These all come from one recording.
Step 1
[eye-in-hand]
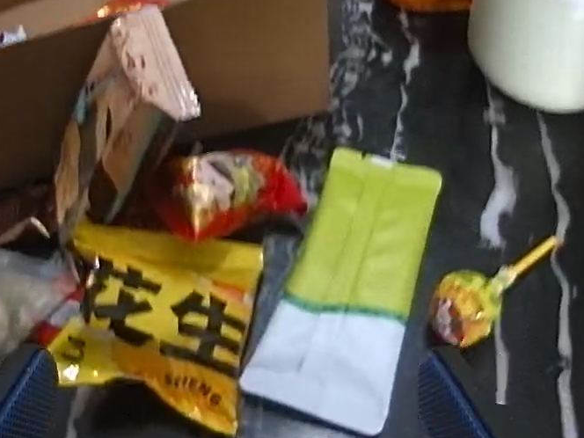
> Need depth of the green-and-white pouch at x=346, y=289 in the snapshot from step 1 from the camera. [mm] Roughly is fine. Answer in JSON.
{"value_mm": 203}
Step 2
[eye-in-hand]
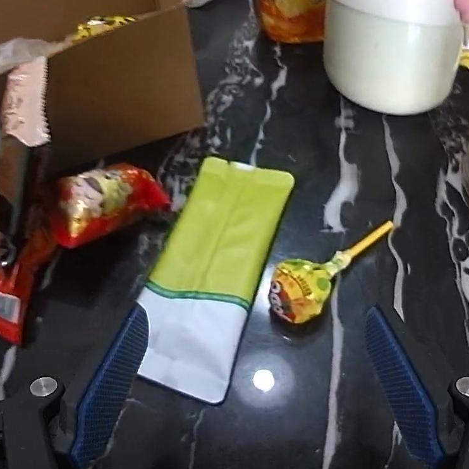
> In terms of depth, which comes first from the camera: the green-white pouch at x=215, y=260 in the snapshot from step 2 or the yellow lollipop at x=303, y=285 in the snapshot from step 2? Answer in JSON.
{"value": "yellow lollipop"}
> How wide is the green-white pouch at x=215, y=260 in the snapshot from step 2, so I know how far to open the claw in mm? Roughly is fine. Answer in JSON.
{"value_mm": 49}
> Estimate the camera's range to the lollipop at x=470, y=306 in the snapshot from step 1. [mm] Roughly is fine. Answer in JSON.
{"value_mm": 176}
